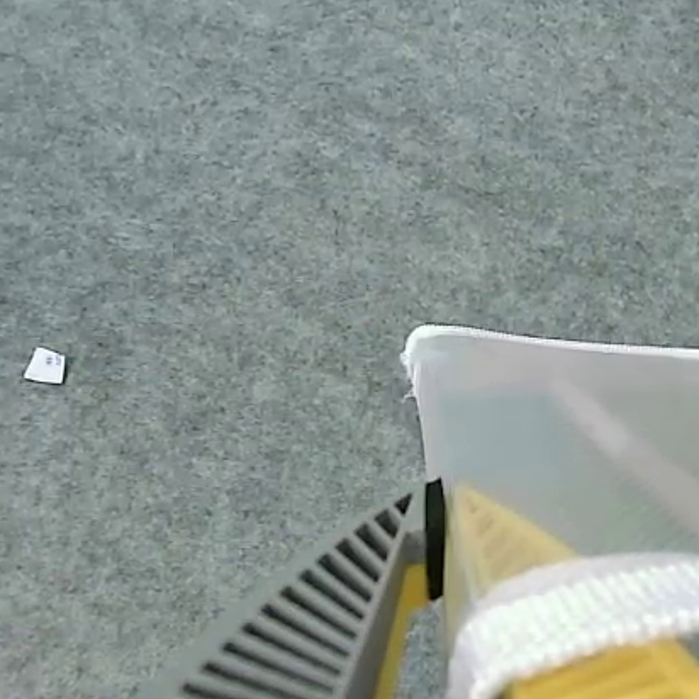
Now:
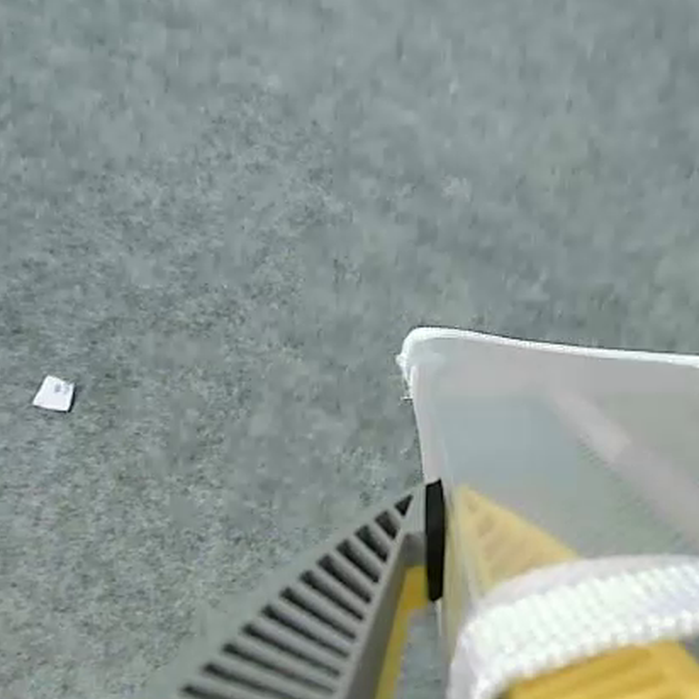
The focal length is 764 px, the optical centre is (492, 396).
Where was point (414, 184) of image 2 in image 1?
[416, 124]
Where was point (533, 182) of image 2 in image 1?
[544, 116]
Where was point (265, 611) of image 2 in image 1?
on the gripper
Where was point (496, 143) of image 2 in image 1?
[502, 74]
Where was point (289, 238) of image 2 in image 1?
[284, 189]
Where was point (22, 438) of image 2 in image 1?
[16, 414]
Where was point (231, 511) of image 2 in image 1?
[238, 483]
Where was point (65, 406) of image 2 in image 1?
[58, 378]
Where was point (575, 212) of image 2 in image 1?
[591, 148]
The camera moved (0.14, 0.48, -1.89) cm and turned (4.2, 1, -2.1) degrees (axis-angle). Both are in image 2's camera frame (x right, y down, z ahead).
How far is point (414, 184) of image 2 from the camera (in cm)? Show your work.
Match in image 1: (416, 124)
Lens distortion: small
Corrected for the turn = (416, 124) rotated by (-4.2, -1, 2.1) degrees = (413, 182)
Disparity in y = 182 − 184 = -2 px, too small to triangulate
Estimated depth ≈ 35.3 cm
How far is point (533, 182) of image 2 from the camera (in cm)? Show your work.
Match in image 1: (544, 116)
Lens distortion: small
Corrected for the turn = (544, 116) rotated by (-4.2, -1, 2.1) degrees = (539, 180)
Disparity in x = 539 − 533 = 6 px, too small to triangulate
Estimated depth ≈ 35.8 cm
